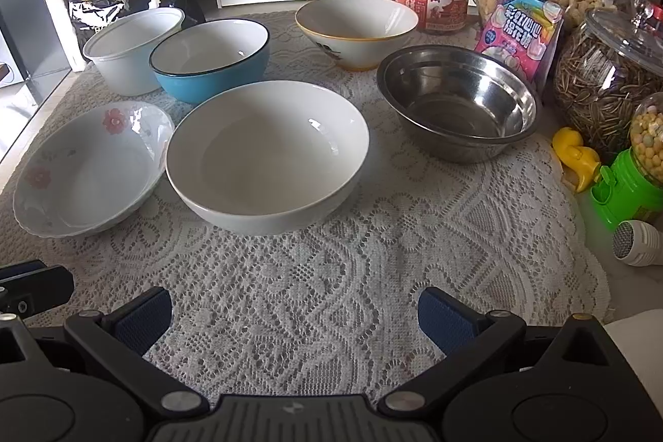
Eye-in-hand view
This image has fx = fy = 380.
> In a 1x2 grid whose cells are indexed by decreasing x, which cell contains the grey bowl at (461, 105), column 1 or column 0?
Column 0
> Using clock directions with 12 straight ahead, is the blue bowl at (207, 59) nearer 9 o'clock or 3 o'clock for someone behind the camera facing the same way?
9 o'clock
